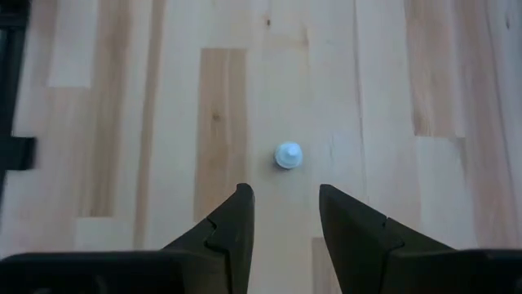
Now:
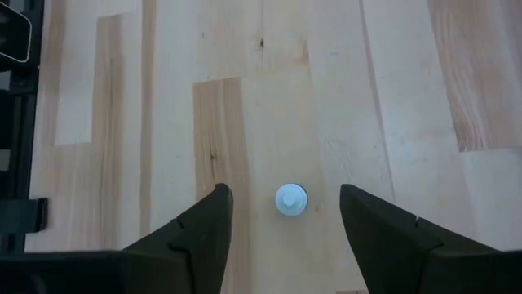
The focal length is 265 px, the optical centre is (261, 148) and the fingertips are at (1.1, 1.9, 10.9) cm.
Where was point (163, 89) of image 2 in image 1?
[171, 48]
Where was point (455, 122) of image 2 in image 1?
[414, 112]
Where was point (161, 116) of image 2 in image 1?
[166, 73]
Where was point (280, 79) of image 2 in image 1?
[282, 57]
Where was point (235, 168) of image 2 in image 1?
[235, 127]
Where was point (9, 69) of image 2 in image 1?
out of view
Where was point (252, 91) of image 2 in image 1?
[256, 63]
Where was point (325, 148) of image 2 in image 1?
[314, 121]
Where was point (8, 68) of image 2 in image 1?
out of view
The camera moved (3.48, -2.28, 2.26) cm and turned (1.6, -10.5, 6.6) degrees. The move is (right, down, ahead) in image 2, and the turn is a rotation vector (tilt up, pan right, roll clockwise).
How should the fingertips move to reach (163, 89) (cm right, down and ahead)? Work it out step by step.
Match in image 1: (171, 48)
Lens distortion: small
With the camera's turn undone = (171, 48) rotated by (-1.6, 10.5, -6.6) degrees = (213, 68)
Disparity in x = 213 − 163 = 50 px
Pixels from centre = 213 − 261 = -48 px
Depth = (focal length × move right − pixels from centre × move ahead) / disparity = (265 × 3.48 − (-48) × 2.26) / 50 = (922.2 − (-108.48)) / 50 = 1030.68 / 50 = 20.6 cm
Right of the camera = (x − centre x) × depth / focal length = (163 − 261) × 20.6 / 265 = -7.6 cm
Down from the camera = (y − centre y) × depth / focal length = (89 − 148) × 20.6 / 265 = -4.6 cm
From the fingertips = (right, down, depth) − fingertips = (-7.6, -4.6, 20.6) − (1.1, 1.9, 10.9) = (-8.7, -6.5, 9.7) cm
Is that point where the fingertips would close? no
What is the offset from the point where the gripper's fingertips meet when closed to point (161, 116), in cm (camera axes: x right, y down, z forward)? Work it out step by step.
Match in image 1: (166, 73)
Lens distortion: small
With the camera's turn undone = (166, 73) rotated by (-1.6, 10.5, -6.6) degrees = (211, 92)
Disparity in x = 211 − 161 = 50 px
Pixels from centre = 211 − 261 = -50 px
Depth = (focal length × move right − pixels from centre × move ahead) / disparity = (265 × 3.48 − (-50) × 2.26) / 50 = (922.2 − (-113)) / 50 = 1035.2 / 50 = 20.7 cm
Right of the camera ≈ -8.0 cm
Down from the camera ≈ -2.5 cm
From the fingertips = (right, down, depth) − fingertips = (-8.0, -2.5, 20.7) − (1.1, 1.9, 10.9) = (-9.1, -4.4, 9.8) cm
Is that point where the fingertips would close? no
